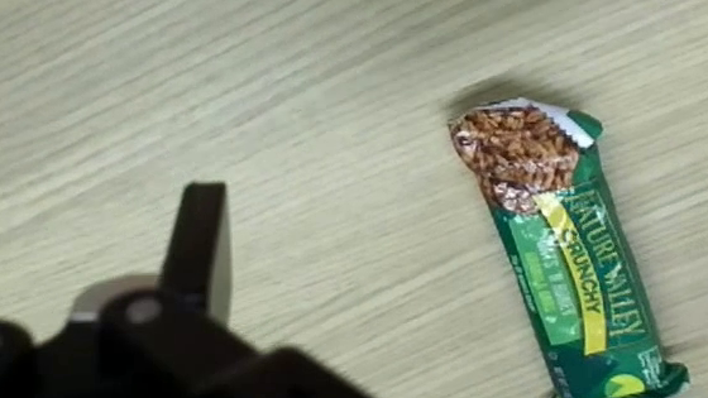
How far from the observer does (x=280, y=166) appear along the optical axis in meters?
0.36

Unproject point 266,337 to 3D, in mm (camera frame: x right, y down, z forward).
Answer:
(-37, 57, 385)

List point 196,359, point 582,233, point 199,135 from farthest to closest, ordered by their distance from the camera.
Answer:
point 199,135
point 582,233
point 196,359

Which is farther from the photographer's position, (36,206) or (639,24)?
(36,206)

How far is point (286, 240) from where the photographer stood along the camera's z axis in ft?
1.22

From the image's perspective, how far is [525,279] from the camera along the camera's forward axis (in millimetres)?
346

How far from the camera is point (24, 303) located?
389 millimetres

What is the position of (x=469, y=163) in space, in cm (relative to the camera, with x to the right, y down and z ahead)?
(4.2, -1.3, 34.2)

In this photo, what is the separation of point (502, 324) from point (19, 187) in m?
0.20

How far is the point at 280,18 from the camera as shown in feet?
1.13

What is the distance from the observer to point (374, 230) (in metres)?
0.37

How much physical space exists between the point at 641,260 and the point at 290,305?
0.14 meters

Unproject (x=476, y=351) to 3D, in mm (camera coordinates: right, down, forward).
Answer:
(48, 60, 380)

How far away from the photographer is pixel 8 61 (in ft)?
1.17

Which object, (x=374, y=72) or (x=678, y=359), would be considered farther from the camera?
(x=678, y=359)

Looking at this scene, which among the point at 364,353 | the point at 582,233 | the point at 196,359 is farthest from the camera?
the point at 364,353

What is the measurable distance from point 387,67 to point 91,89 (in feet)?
0.38

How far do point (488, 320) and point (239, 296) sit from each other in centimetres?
10.0

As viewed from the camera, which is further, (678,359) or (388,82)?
(678,359)

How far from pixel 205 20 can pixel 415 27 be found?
0.08 m

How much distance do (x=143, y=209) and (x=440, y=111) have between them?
12.6cm

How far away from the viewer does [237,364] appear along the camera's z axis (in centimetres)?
10.0

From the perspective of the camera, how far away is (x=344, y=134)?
1.169 feet
